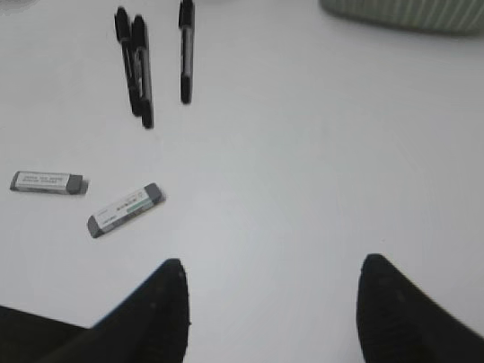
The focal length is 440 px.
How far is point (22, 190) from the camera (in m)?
0.363
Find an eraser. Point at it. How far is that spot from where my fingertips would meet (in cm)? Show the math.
Where the fingertips would meet: pixel (276, 291), depth ~ 12.1 cm
Eraser: pixel (147, 197), depth ~ 35.0 cm
Ahead = object depth - fingertip depth = 35.0 - 12.1 = 22.9 cm
Right of the fingertips ~ -10.4 cm
Down from the fingertips ~ -2.7 cm
Straight-line distance = sqrt(ahead**2 + right**2 + down**2) = sqrt(22.9**2 + (-10.4)**2 + (-2.7)**2) = 25.3 cm
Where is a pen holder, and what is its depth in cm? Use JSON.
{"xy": [428, 15], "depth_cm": 41.1}
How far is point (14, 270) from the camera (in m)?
0.339
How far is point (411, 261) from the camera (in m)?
0.330
